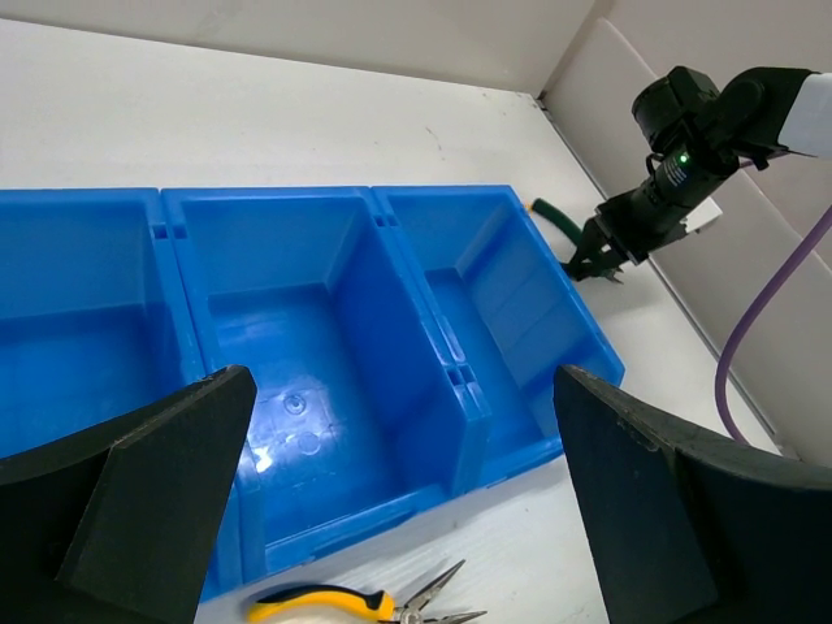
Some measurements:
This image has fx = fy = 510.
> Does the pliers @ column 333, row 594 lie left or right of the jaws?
left
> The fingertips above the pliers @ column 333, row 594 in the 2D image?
yes
